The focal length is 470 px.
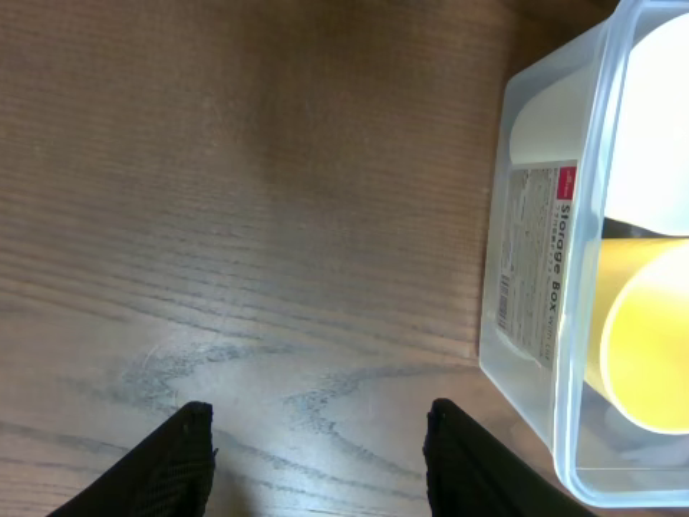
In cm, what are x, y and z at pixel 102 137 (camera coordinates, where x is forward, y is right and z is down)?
(22.2, -12.0, -6.0)

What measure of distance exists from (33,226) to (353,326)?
0.17 meters

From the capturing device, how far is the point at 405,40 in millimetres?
238

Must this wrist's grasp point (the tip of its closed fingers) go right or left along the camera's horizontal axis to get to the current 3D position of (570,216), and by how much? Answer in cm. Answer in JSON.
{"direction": "right", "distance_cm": 9.0}

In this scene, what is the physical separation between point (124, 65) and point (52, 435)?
0.20 m

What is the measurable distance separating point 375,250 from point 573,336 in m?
0.11

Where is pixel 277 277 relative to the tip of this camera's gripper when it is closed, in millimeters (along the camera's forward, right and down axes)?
(153, -28, -24)

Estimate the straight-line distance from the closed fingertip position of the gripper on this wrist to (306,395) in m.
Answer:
0.17

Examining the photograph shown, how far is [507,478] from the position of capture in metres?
0.07

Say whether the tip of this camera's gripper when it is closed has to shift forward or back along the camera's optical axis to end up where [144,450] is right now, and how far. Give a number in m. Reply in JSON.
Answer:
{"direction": "back", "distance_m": 0.024}

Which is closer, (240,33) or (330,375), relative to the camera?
(240,33)

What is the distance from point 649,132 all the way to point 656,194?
2.4cm

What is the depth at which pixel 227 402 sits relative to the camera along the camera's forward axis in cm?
25.5

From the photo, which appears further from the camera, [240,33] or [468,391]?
[468,391]

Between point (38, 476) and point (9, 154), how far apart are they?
0.17 metres

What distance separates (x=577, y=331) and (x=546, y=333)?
0.01 meters

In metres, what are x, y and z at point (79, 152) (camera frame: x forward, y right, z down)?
(0.221, -0.131, -0.052)

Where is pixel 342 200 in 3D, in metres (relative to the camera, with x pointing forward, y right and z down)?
(0.246, -0.002, -0.031)

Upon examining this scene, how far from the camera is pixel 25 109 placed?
21.3 cm

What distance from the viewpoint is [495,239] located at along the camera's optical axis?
25.3cm

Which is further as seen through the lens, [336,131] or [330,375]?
[330,375]

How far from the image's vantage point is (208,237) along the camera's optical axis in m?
0.24

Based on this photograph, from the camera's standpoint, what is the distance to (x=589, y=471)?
0.643ft

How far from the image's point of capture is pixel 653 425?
0.20m

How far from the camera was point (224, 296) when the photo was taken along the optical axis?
0.803 ft
